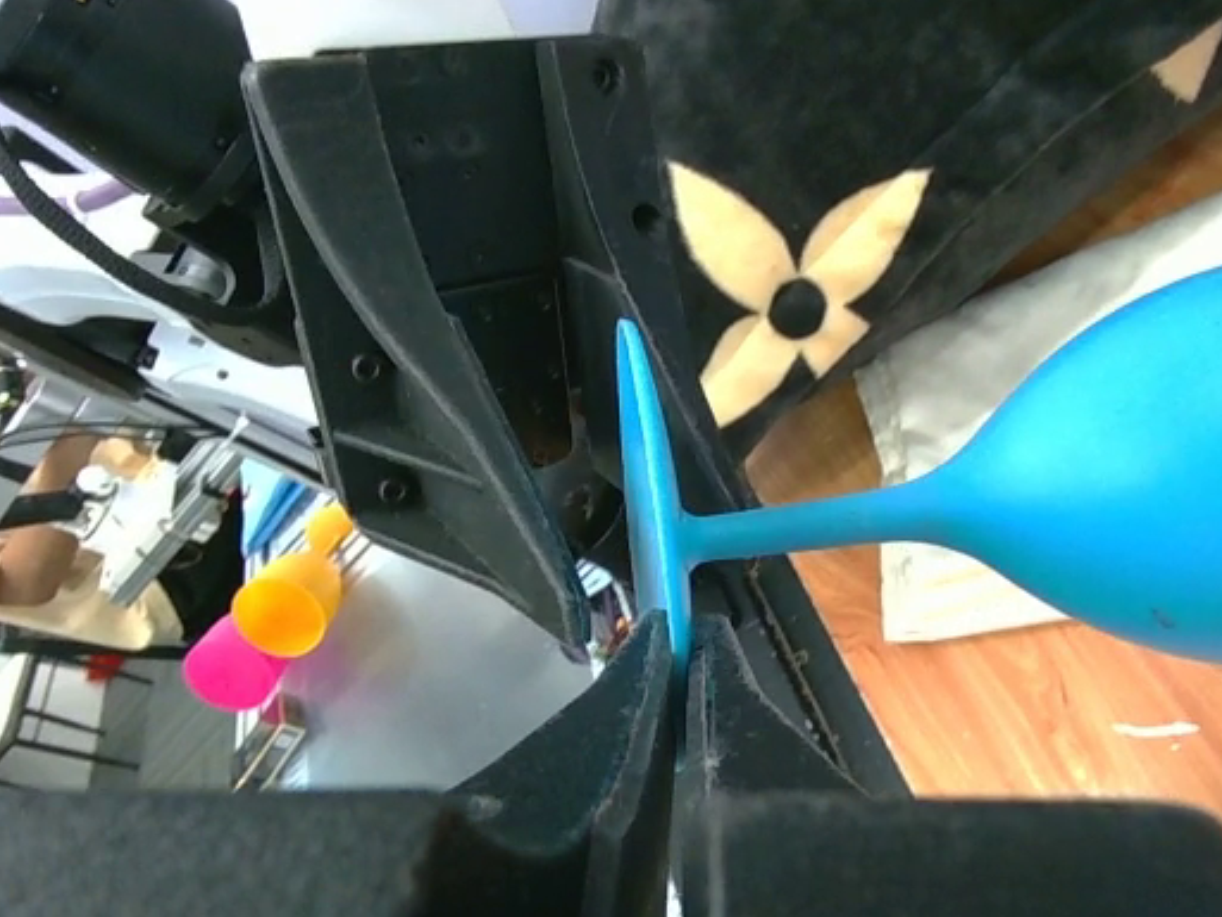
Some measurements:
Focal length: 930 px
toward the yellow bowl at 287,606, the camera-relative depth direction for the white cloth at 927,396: farther
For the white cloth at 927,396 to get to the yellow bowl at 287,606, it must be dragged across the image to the left.
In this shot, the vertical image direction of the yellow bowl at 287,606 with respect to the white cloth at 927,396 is down.
